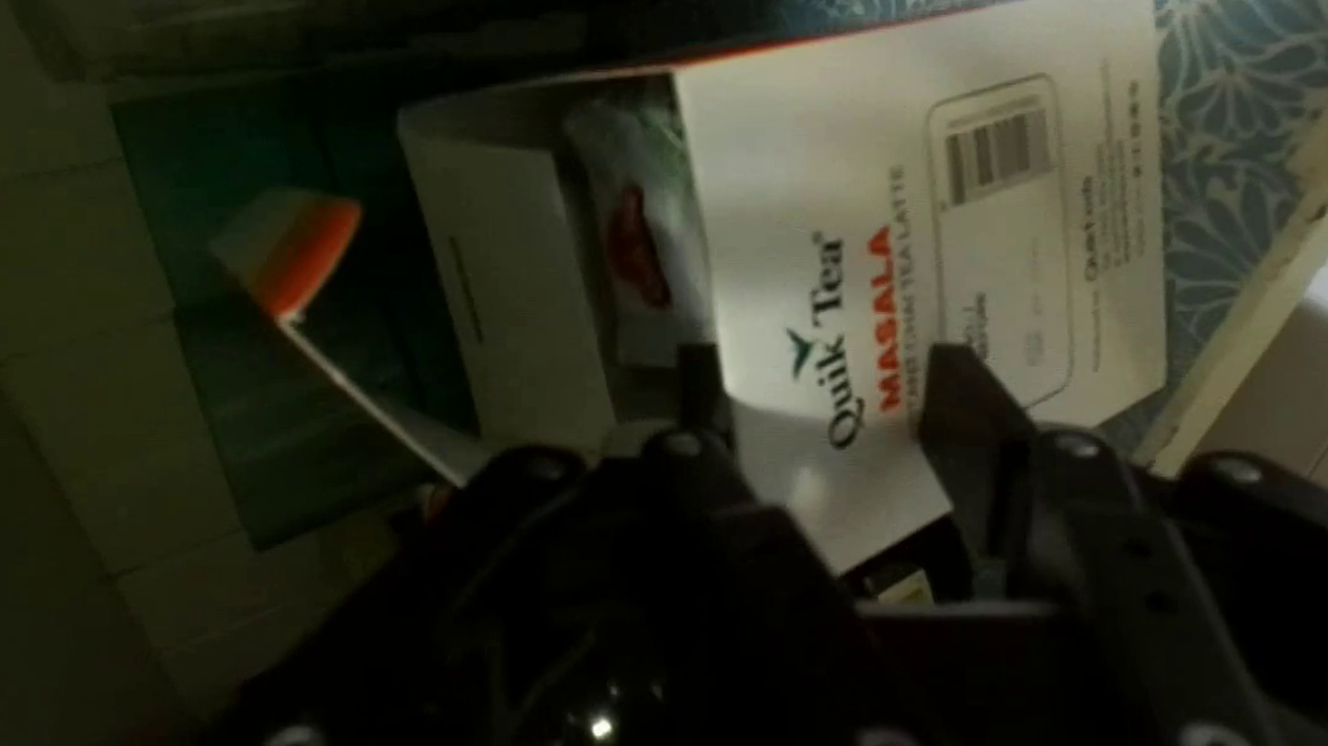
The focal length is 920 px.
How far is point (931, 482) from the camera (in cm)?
17.3
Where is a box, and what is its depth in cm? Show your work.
Pixel: (926, 161)
Edge pixels: (773, 46), (861, 560)
Apparent size = sqrt((861 - 773)^2 + (560 - 46)^2) = 521 px
True size ≈ 9.2 cm
Distance from the camera = focal length * true size / apparent size = 920 * 9.2 / 521 = 16.2 cm
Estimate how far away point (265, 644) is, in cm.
58.1
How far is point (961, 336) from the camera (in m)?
0.171
